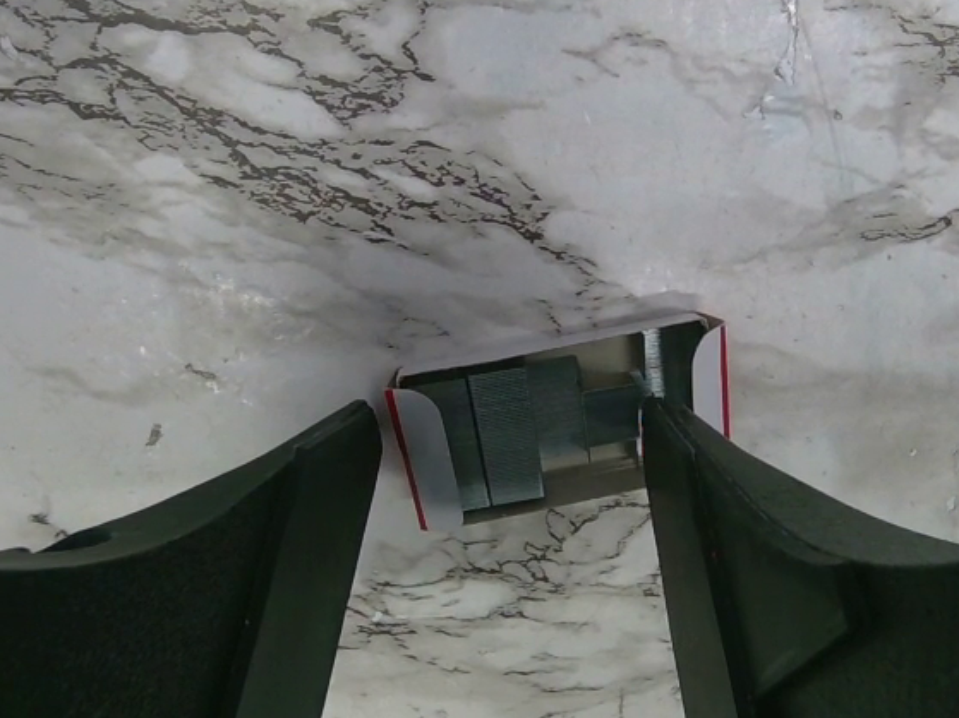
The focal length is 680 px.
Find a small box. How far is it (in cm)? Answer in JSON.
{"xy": [522, 427], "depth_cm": 15.3}
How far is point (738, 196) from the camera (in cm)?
14.2
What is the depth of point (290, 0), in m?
0.118
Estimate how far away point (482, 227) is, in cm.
13.8
